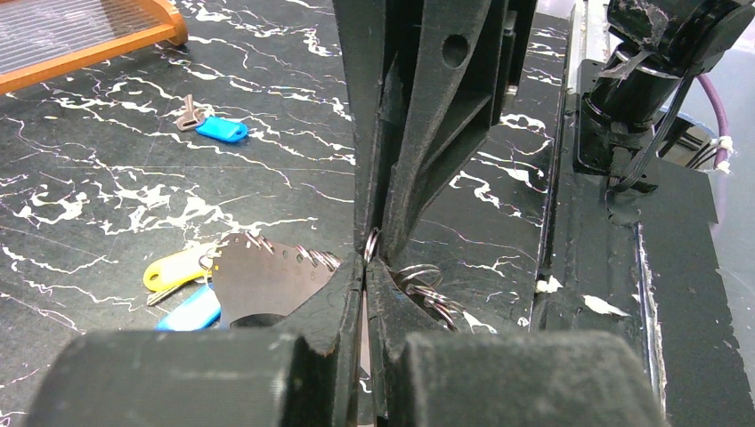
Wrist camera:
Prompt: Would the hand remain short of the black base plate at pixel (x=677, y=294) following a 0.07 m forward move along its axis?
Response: No

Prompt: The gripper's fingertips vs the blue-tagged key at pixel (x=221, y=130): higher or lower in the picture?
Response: Lower

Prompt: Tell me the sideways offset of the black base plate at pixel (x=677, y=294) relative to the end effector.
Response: Right: 8.4 in

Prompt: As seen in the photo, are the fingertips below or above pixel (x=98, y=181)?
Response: Below

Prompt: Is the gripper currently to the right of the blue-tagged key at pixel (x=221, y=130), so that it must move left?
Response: Yes

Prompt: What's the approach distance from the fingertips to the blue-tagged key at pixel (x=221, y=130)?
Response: ~7.1 in

